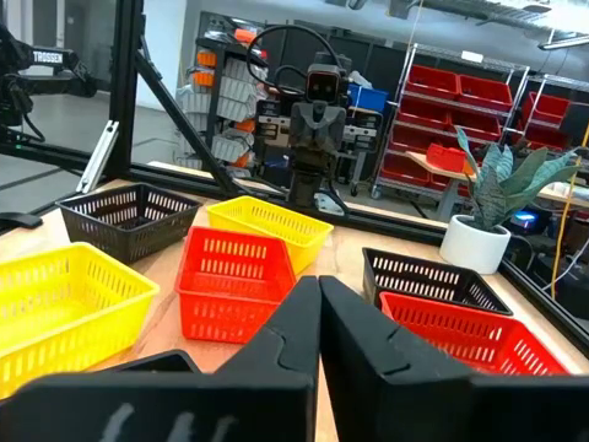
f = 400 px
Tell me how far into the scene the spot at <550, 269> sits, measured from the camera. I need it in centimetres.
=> 292.9
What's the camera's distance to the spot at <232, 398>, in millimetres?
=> 34
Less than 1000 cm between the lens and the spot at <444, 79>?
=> Yes
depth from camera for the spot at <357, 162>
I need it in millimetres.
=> 4355
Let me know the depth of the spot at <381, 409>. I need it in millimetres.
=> 59
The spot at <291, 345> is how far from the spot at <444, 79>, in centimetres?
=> 458.5
